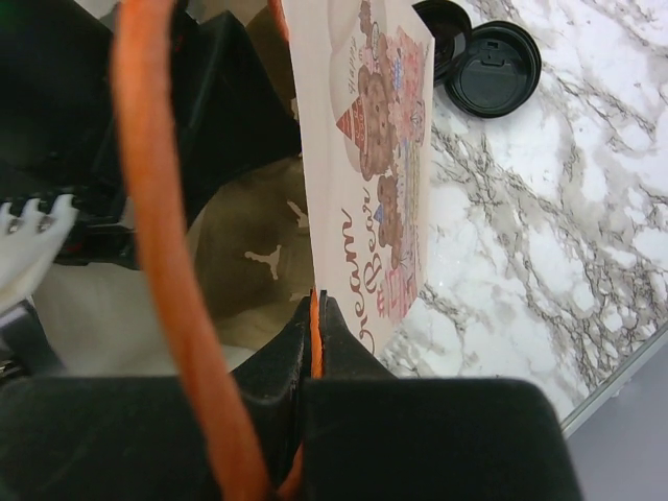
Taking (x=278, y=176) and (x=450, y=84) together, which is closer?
(x=278, y=176)

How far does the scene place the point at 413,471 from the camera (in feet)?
0.096

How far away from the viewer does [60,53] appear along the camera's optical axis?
0.112 m

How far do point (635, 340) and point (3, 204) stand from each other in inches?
22.14

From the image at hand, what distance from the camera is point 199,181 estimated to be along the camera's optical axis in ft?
0.500

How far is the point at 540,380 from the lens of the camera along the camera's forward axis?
0.448 metres

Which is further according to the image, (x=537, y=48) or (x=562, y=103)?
(x=562, y=103)

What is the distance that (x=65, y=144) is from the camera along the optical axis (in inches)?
4.74

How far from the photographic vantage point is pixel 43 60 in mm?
109

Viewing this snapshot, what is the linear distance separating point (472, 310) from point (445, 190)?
0.133m

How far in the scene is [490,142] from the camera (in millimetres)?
443

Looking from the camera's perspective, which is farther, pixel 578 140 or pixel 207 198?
pixel 578 140

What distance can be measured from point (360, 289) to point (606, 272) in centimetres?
40.2

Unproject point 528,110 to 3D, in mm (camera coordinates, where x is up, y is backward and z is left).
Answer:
(157, -447, -211)

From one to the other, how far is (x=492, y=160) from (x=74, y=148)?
0.413 m

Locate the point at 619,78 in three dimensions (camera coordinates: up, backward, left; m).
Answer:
(0.195, -0.455, -0.317)

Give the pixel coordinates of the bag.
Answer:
(365, 157)

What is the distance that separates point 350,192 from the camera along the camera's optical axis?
0.556 feet
